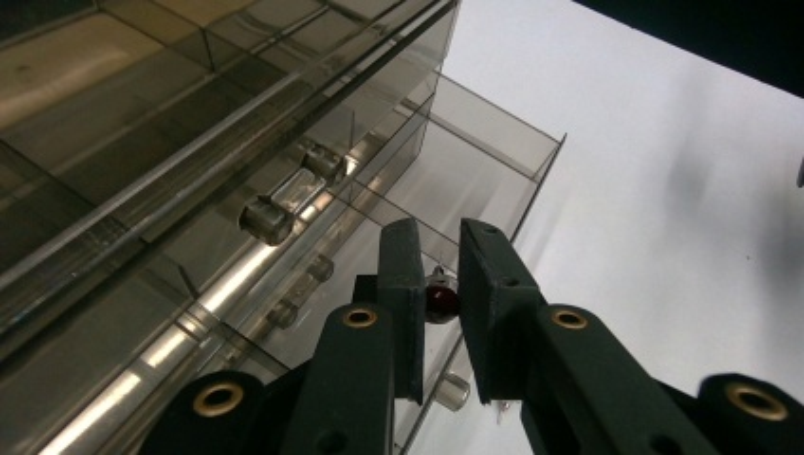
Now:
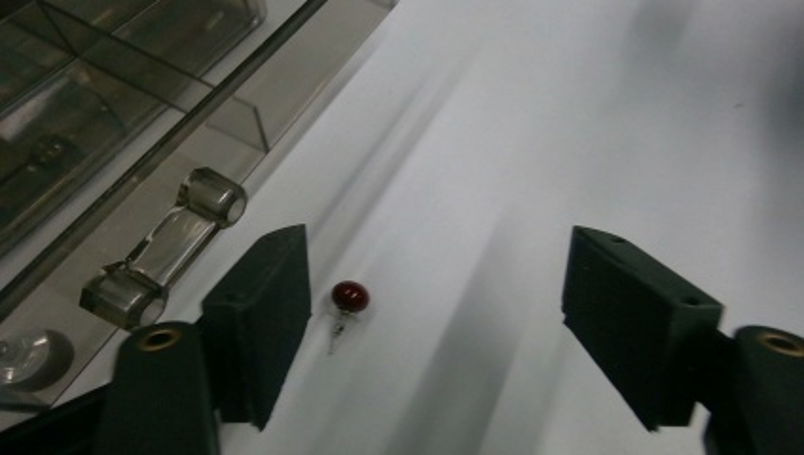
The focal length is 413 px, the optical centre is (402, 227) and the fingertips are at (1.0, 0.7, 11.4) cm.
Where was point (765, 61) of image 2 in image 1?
[762, 222]
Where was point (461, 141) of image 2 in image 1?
[563, 269]
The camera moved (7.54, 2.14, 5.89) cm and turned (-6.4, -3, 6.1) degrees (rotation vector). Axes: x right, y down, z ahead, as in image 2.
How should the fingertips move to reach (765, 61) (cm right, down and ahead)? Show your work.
Same point in image 1: (762, 222)
Lens distortion: small
Without the rotation = (762, 222) rotated by (6.4, 3, -6.1) degrees = (802, 132)
Parallax in y = 132 − 61 = 71 px
Pixels from centre = 132 − 227 = -95 px
Depth = (focal length × move down − pixels from centre × move ahead) / parallax = (413 × 2.14 − (-95) × 5.89) / 71 = (883.82 − (-559.55)) / 71 = 1443.37 / 71 = 20.3 cm
Right of the camera ≈ 18.0 cm
Down from the camera ≈ -8.3 cm
Offset = (right, down, depth) − fingertips = (18.0, -8.3, 20.3) − (1.0, 0.7, 11.4) = (17.0, -9.0, 8.9) cm
Between the fingers? no
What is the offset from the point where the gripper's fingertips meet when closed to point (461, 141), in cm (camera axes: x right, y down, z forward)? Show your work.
Same point in image 1: (563, 269)
Lens distortion: small
Without the rotation = (563, 269) rotated by (6.4, 3, -6.1) degrees = (589, 204)
Parallax in x = 589 − 461 = 128 px
Pixels from centre = 589 − 402 = 187 px
Depth = (focal length × move right − pixels from centre × move ahead) / parallax = (413 × 7.54 − 187 × 5.89) / 128 = (3114.02 − 1101.43) / 128 = 2012.59 / 128 = 15.7 cm
Right of the camera = (x − centre x) × depth / focal length = (461 − 402) × 15.7 / 413 = 2.2 cm
Down from the camera = (y − centre y) × depth / focal length = (141 − 227) × 15.7 / 413 = -3.3 cm
Offset = (right, down, depth) − fingertips = (2.2, -3.3, 15.7) − (1.0, 0.7, 11.4) = (1.2, -4.0, 4.3) cm
Between the fingers? no
